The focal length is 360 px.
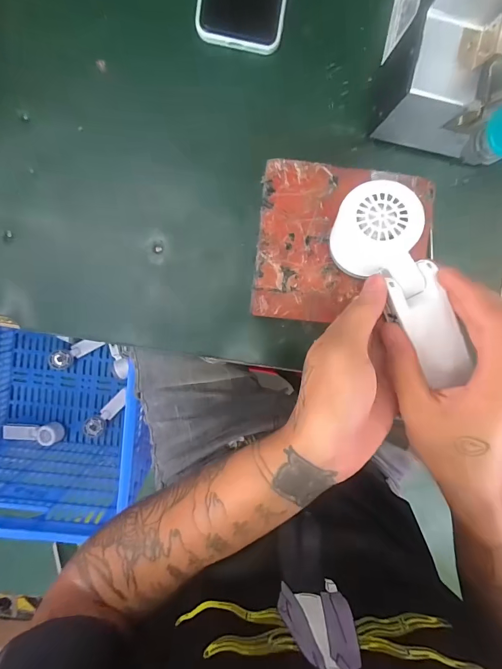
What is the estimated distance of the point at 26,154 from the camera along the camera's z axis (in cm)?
31.4

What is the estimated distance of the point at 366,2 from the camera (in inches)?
12.67

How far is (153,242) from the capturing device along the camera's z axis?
13.03 inches

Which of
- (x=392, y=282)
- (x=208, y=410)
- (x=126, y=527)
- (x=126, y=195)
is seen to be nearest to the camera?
(x=392, y=282)

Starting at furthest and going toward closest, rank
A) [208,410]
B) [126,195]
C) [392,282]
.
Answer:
1. [208,410]
2. [126,195]
3. [392,282]

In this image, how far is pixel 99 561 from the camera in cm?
27.8

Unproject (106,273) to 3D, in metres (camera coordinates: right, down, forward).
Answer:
(-0.130, -0.055, 0.319)

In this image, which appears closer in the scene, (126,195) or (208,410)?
(126,195)

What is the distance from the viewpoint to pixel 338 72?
0.328 m

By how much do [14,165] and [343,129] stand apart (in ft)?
0.970

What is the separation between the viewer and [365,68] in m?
0.329

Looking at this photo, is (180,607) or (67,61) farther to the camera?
(67,61)

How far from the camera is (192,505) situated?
0.869ft

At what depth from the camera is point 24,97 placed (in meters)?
0.307

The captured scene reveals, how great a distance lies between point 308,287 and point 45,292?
22.3 cm

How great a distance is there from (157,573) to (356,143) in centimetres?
40.2

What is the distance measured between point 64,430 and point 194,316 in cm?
90.0

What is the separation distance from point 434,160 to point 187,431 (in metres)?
0.426

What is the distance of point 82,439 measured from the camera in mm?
1059

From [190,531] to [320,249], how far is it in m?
0.242

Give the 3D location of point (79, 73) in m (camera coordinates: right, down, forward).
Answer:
(-0.150, -0.229, 0.312)

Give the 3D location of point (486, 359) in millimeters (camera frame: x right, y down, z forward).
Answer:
(139, 15, 211)

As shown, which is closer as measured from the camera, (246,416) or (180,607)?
(180,607)
